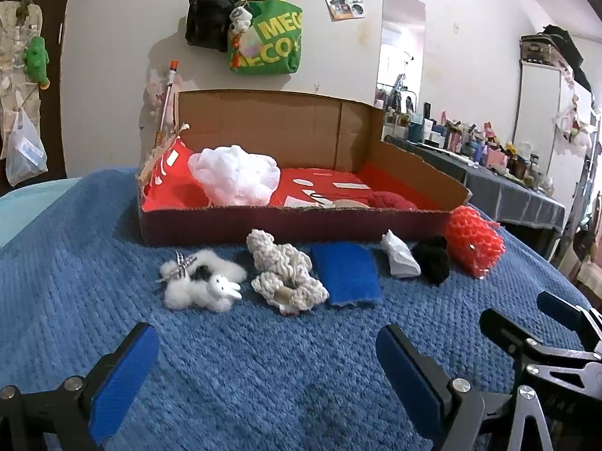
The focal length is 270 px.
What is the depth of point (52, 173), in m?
1.10
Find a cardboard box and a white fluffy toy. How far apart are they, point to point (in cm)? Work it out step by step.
Cardboard box: at (303, 130), depth: about 44.0 cm
White fluffy toy: at (217, 293), depth: about 16.9 cm
Offset across the image: about 25.5 cm
Depth offset = 44.0 - 16.9 = 27.1 cm
Distance = sqrt(offset across the image^2 + depth offset^2) = sqrt(25.5^2 + 27.1^2) = 37.2 cm
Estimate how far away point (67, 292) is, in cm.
16.2
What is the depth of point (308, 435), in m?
0.10
